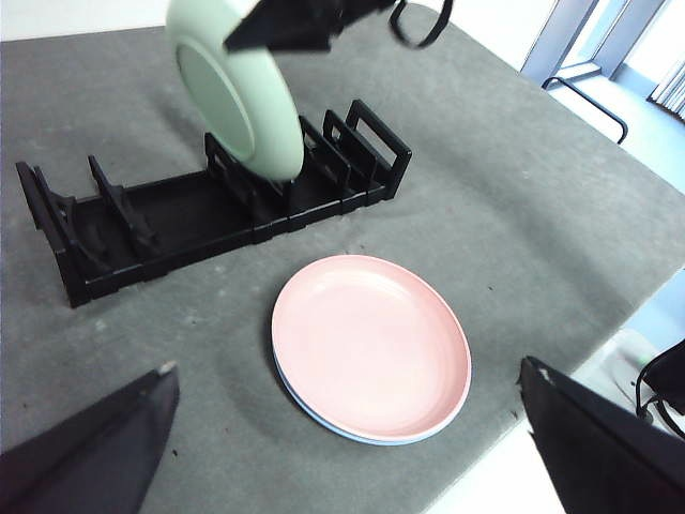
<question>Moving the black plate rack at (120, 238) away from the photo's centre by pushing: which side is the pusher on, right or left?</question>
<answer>right</answer>
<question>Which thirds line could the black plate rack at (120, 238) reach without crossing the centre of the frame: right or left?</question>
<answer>left</answer>
